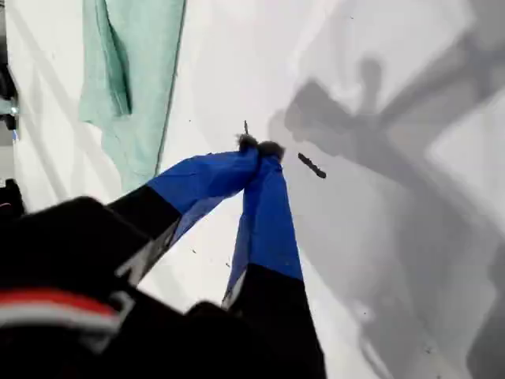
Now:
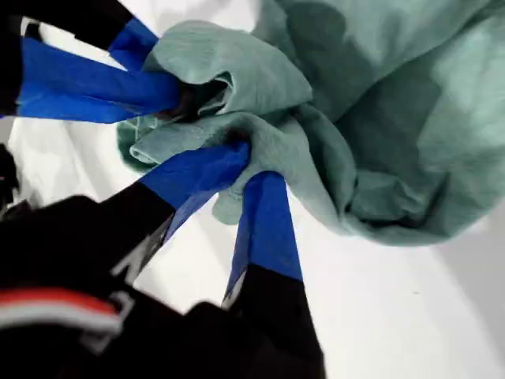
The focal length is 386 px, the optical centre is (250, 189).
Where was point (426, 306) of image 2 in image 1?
[194, 139]
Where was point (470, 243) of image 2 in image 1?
[195, 45]
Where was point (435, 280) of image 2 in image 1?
[191, 105]
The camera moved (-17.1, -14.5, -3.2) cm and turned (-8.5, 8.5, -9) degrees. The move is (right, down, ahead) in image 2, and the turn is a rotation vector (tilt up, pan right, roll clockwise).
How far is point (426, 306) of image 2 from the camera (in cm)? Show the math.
Match in image 1: (194, 139)
Lens distortion: small
Corrected for the turn = (194, 139) rotated by (8.5, -8.5, 9) degrees = (145, 63)
Parallax in x = 145 - 426 = -281 px
Pixels from centre = 145 - 250 = -105 px
Depth = (focal length × move right - pixels from centre × move ahead) / parallax = (386 × (-17.1) - (-105) × (-3.2)) / (-281) = (-6600.6 - 336) / (-281) = -6936.6 / (-281) = 24.7 cm
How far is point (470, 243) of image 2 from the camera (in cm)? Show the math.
Match in image 1: (195, 45)
Lens distortion: small
Corrected for the turn = (195, 45) rotated by (8.5, -8.5, 9) degrees = (159, -43)
Parallax in x = 159 - 470 = -311 px
Pixels from centre = 159 - 250 = -91 px
Depth = (focal length × move right - pixels from centre × move ahead) / parallax = (386 × (-17.1) - (-91) × (-3.2)) / (-311) = (-6600.6 - 291.2) / (-311) = -6891.8 / (-311) = 22.2 cm
